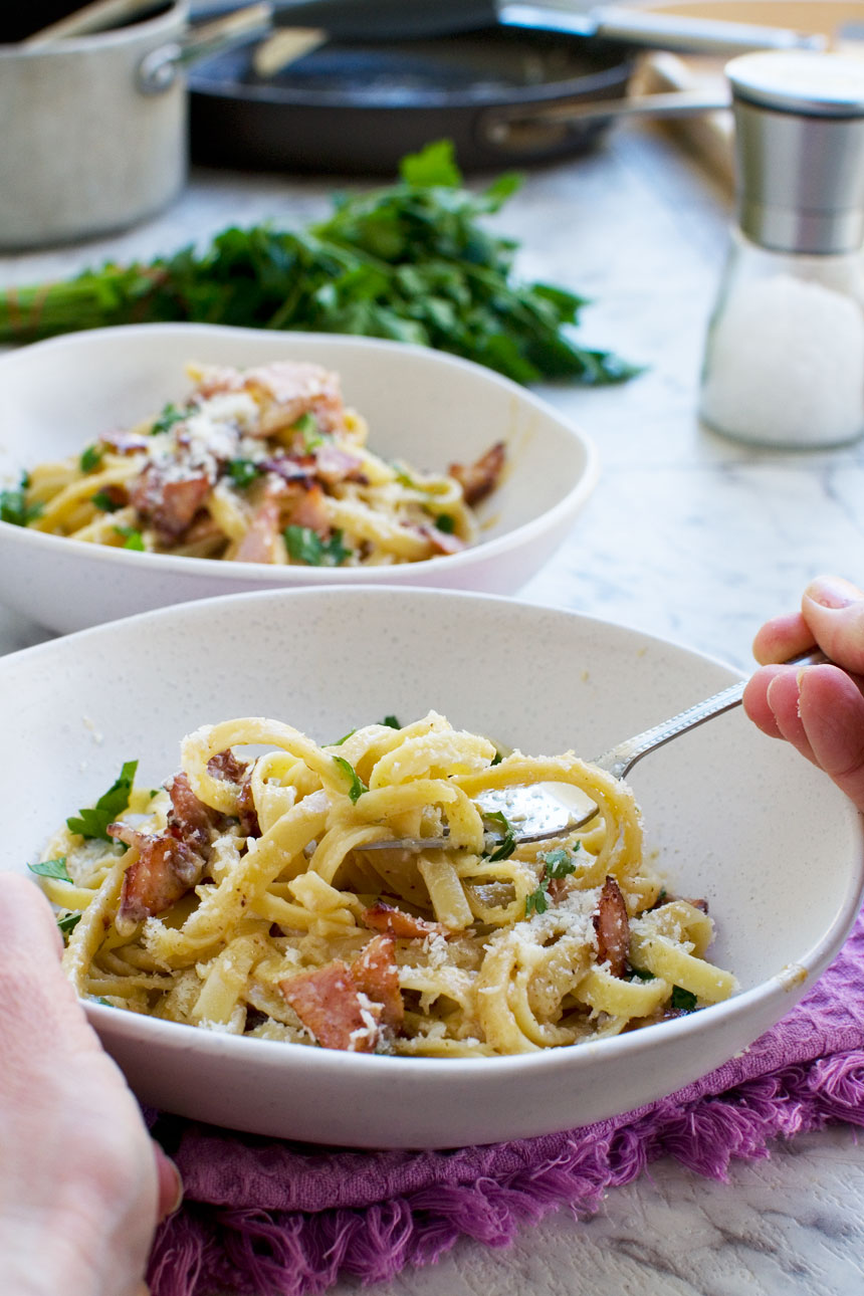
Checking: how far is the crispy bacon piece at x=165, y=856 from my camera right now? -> 484 mm or so.
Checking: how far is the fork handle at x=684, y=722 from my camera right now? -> 513 mm or so.
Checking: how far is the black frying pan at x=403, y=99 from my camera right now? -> 1091 mm or so.
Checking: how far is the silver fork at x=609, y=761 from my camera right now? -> 519 mm or so.
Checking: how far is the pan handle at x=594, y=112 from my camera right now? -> 1072 mm or so.
